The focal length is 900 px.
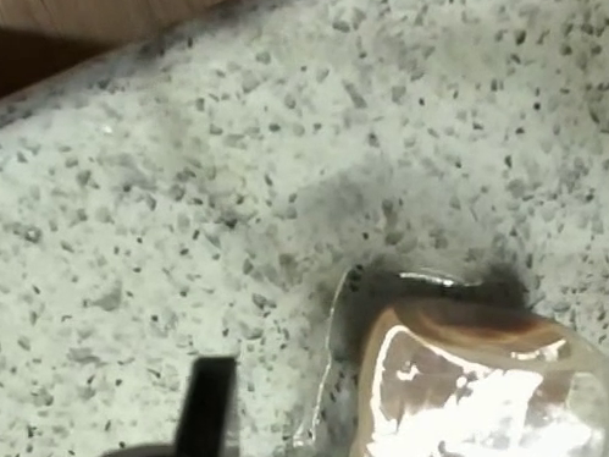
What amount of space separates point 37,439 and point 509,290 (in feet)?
0.462

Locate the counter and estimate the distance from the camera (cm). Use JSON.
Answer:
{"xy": [43, 313], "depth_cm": 23.8}

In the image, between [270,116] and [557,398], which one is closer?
[557,398]

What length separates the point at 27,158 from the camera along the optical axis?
0.751 ft

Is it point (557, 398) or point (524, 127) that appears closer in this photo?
point (557, 398)

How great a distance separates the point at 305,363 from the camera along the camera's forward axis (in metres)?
0.254

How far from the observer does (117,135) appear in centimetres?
23.2

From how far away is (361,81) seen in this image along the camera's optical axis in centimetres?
24.0

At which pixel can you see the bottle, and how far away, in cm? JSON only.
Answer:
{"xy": [472, 449], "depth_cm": 21.4}

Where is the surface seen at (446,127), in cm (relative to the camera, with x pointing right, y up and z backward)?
(3.9, 2.7, -24.7)

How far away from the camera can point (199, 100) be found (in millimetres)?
234

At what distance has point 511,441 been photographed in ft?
0.696

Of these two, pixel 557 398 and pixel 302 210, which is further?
pixel 302 210

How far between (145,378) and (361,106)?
9.5 cm

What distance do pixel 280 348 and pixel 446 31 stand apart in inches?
3.83

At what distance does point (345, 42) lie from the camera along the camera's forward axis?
237 millimetres

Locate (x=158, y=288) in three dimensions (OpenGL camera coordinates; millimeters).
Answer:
(-40, -17, -242)

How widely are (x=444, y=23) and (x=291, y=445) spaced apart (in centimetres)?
12.6

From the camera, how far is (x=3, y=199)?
0.230 metres
